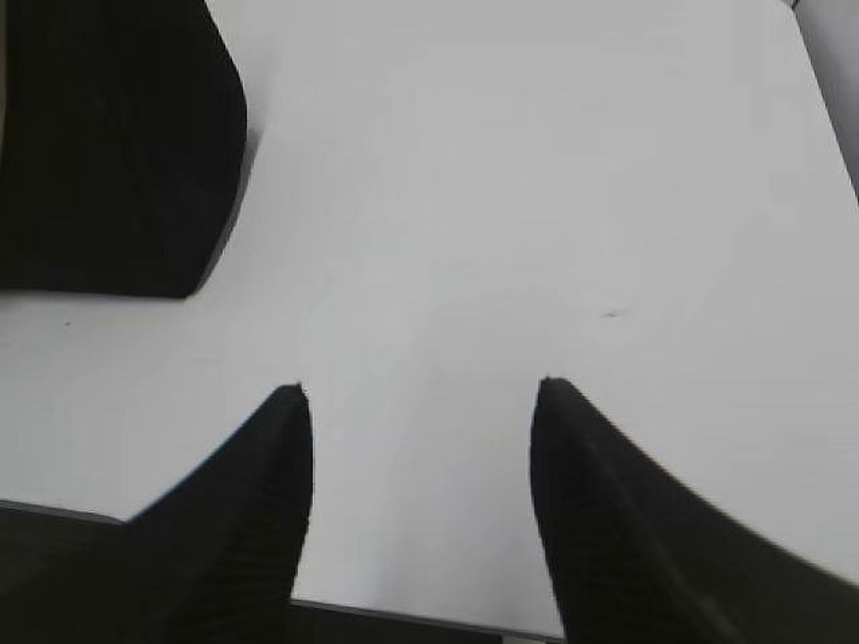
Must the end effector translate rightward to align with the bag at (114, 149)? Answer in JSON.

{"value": false}

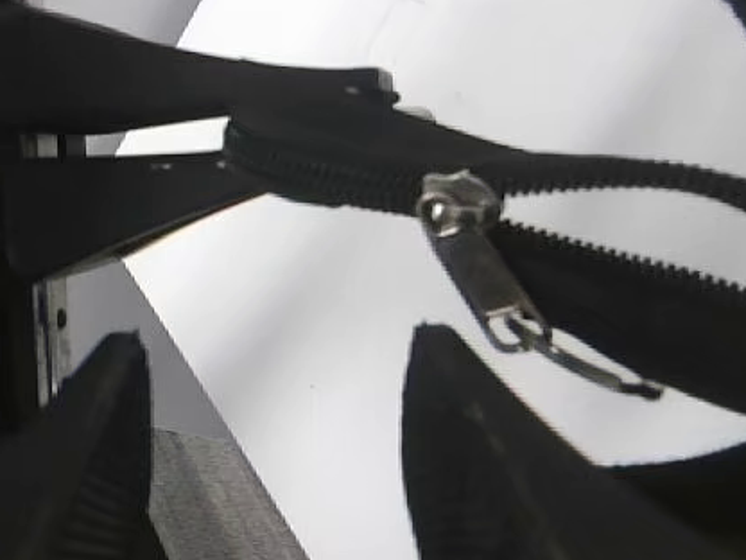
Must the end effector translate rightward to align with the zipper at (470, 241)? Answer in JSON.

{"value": true}

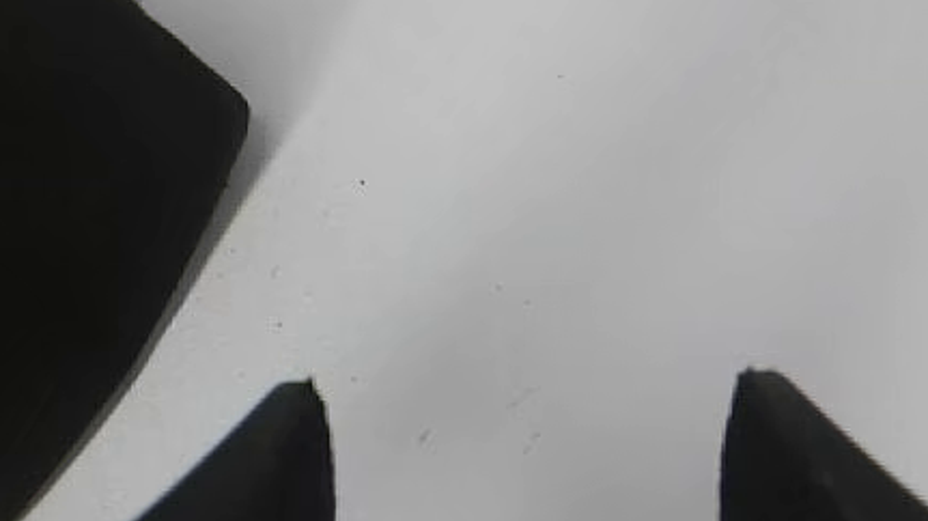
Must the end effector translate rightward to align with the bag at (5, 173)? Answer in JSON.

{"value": false}

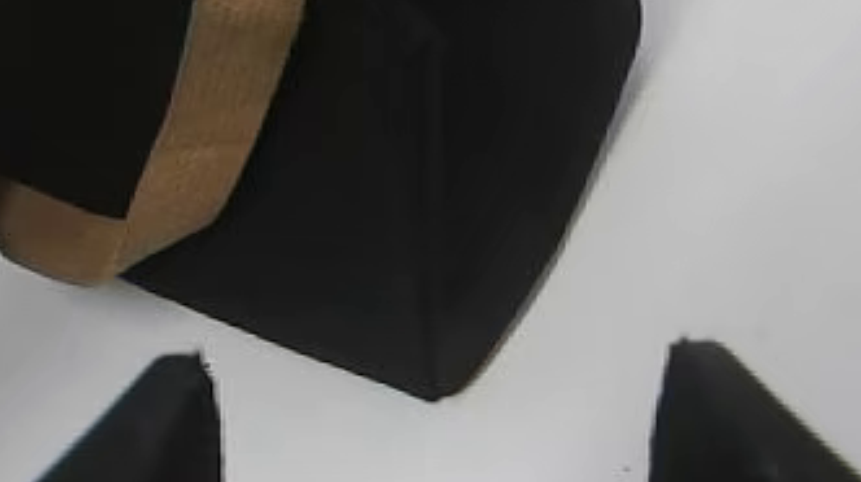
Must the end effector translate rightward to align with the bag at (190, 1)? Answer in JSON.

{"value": false}

